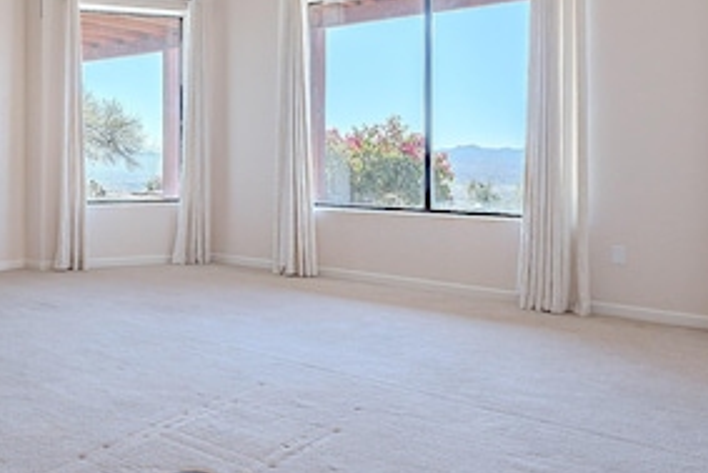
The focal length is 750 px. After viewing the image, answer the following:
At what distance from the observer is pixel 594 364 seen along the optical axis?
4.58m

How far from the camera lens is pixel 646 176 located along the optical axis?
5.75m

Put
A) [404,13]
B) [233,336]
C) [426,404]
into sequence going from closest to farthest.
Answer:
[426,404], [233,336], [404,13]

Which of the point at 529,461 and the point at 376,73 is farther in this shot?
the point at 376,73

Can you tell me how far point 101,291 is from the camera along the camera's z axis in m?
5.85

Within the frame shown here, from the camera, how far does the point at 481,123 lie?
21.1 feet

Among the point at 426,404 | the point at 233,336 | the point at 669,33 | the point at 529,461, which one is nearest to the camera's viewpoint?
the point at 529,461

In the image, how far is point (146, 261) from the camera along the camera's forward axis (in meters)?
7.34

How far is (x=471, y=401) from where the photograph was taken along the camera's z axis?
3.79 m

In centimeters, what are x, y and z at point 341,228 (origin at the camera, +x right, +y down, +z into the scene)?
(-15, -8, 703)

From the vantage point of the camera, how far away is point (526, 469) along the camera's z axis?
10.1 ft

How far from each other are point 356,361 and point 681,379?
160cm

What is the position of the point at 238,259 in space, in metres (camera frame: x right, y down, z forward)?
(-1.18, 0.22, 7.56)

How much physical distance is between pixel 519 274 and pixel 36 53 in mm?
4648

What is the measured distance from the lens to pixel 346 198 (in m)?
7.14

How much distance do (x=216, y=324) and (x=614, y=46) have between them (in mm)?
3408

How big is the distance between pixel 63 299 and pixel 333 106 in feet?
10.1

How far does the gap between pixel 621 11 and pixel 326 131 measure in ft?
8.68

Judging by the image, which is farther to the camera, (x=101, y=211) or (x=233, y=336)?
(x=101, y=211)

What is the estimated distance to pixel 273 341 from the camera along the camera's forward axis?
4.66 meters

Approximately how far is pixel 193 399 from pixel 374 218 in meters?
3.57

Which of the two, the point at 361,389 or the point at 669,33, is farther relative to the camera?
the point at 669,33

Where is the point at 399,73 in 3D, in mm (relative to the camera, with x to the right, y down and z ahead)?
(364, -1446, 6756)
